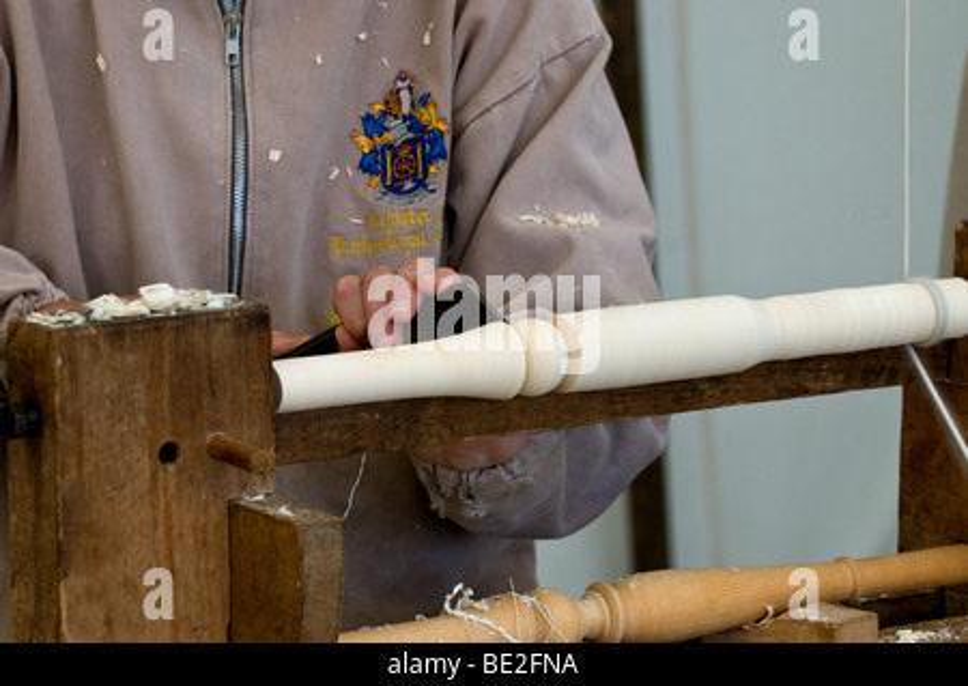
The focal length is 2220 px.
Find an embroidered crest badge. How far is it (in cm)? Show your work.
Location: (403, 143)
Edges: (401, 203), (405, 72)
Size in pixels = sqrt((405 - 401)**2 + (203 - 72)**2) = 131 px
True size ~ 9.6 cm
Distance = focal length * true size / size in pixels = 2220 * 9.6 / 131 = 162.7 cm
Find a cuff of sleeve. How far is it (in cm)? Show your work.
Location: (487, 482)
Edges: (431, 504), (562, 446)
Size in pixels = sqrt((562 - 431)**2 + (504 - 446)**2) = 143 px
True size ~ 9.7 cm
Distance = focal length * true size / size in pixels = 2220 * 9.7 / 143 = 150.6 cm
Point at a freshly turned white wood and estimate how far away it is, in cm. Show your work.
Location: (407, 373)
Edges: (274, 388), (523, 358)
Size in pixels = sqrt((523 - 274)**2 + (388 - 358)**2) = 251 px
True size ~ 14.1 cm
Distance = focal length * true size / size in pixels = 2220 * 14.1 / 251 = 124.7 cm
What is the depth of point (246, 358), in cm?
117.0
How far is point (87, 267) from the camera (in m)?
1.564
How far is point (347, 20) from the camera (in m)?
1.576
